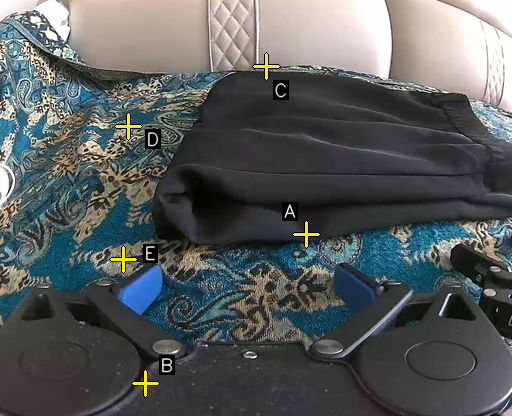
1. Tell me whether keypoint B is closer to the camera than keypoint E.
Yes.
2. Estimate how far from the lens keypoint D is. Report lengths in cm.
29.3
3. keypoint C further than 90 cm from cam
No.
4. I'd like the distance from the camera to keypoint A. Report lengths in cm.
16.5
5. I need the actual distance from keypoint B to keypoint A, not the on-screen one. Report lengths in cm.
13.1
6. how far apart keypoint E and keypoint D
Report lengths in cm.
19.7
